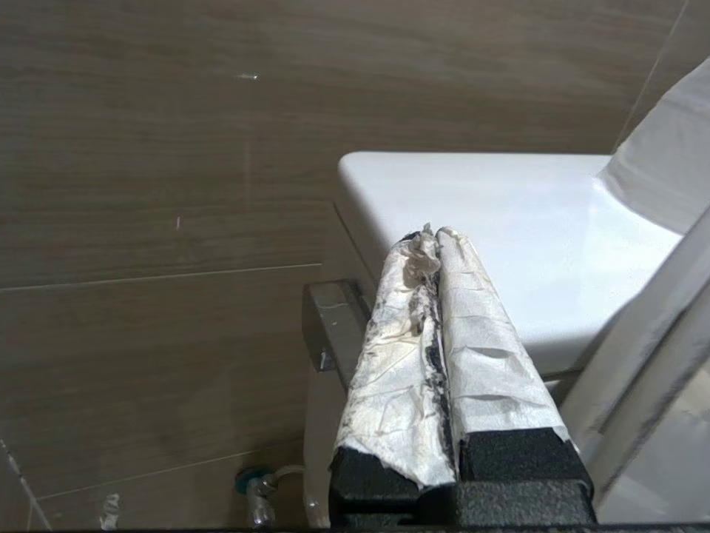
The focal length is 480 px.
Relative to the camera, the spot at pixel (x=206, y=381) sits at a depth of 55cm.
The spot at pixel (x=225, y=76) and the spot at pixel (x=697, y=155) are 32cm apart.
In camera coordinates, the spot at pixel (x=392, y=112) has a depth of 41cm.
